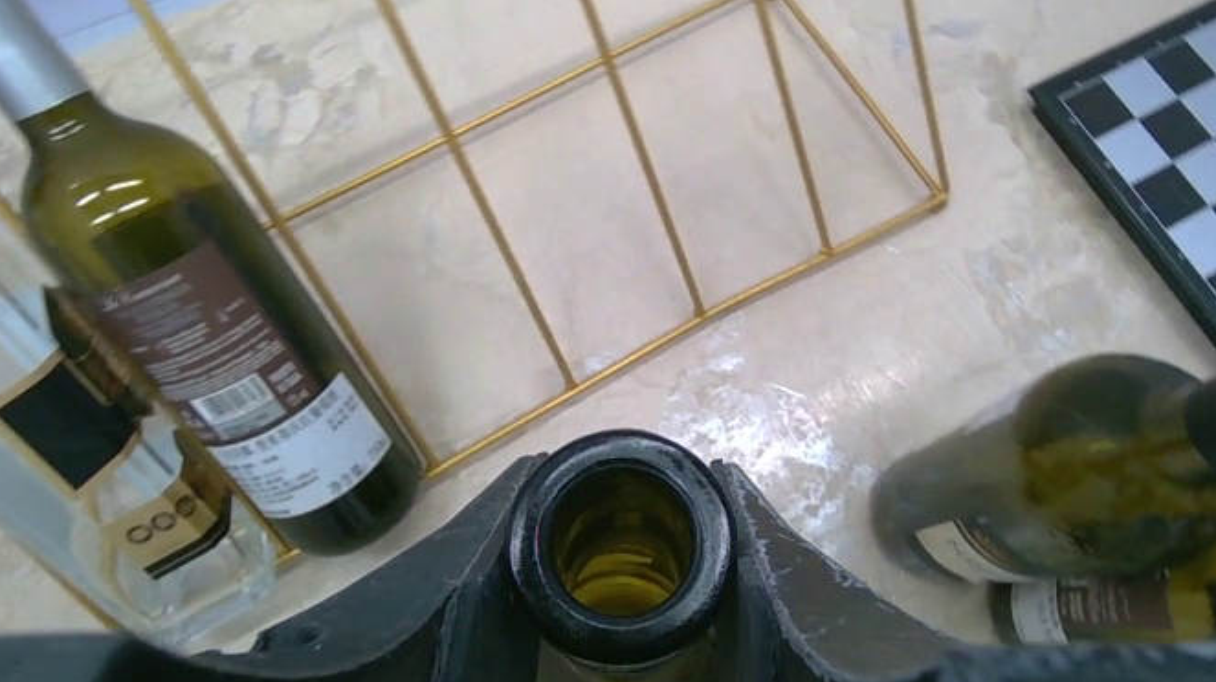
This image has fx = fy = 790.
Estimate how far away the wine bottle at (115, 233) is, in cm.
28.8
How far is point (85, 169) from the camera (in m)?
0.287
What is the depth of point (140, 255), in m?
0.293
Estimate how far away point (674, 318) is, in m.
0.470
